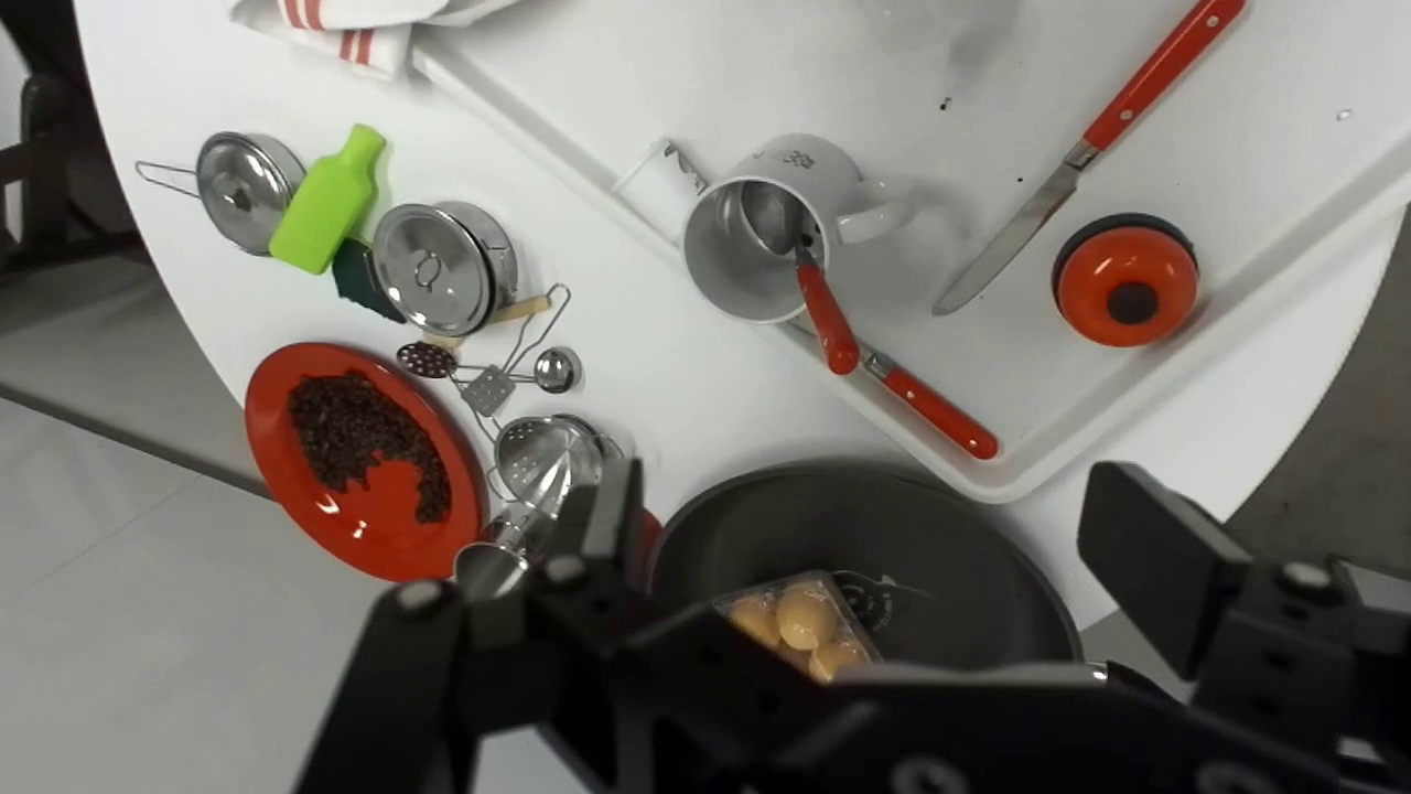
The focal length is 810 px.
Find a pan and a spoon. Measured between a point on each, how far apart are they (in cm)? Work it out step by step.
Pan: at (938, 535), depth ~ 58.7 cm
Spoon: at (818, 297), depth ~ 39.1 cm
Offset across the image ~ 18.8 cm
Depth offset = 58.7 - 39.1 = 19.6 cm
Total distance = sqrt(offset across the image**2 + depth offset**2) = sqrt(18.8**2 + 19.6**2) = 27.2 cm
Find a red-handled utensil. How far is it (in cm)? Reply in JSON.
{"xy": [938, 412], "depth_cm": 53.1}
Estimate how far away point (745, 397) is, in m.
0.59
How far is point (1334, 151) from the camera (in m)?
0.40
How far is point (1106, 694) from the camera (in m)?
0.10
